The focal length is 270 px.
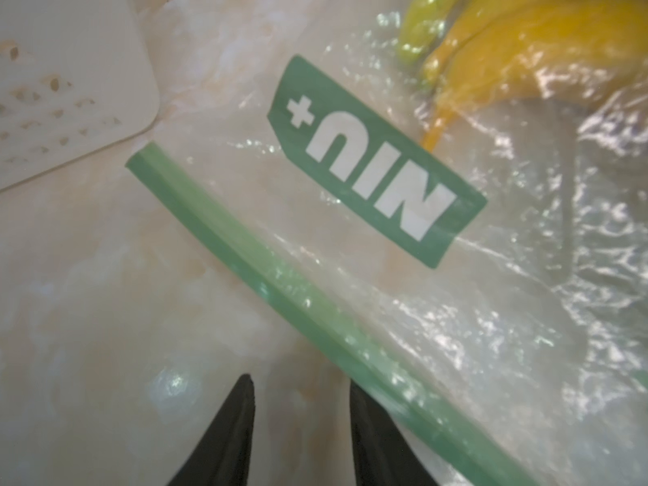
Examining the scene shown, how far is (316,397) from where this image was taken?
0.107 m

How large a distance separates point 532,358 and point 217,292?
125 mm

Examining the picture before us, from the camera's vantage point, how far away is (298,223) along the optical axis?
0.119 meters

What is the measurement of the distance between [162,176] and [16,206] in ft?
0.245

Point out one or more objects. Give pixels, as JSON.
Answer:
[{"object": "zip strip", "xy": [275, 290]}]

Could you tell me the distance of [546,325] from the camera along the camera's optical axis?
0.363ft

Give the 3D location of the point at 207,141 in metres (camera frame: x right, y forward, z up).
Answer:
(-0.058, 0.129, 0.047)

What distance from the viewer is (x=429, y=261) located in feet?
0.373

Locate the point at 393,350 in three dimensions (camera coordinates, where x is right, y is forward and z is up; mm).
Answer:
(27, 110, -39)

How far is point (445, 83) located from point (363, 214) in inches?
2.50

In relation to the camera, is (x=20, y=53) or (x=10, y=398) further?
(x=10, y=398)

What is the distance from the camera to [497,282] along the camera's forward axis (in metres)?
0.112

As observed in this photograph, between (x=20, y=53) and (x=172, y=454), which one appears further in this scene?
(x=172, y=454)

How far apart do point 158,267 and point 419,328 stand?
113 mm

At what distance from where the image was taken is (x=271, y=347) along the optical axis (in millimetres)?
110

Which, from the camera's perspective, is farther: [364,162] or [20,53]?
[364,162]

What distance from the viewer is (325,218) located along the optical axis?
0.118m

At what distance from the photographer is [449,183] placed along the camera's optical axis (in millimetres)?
115
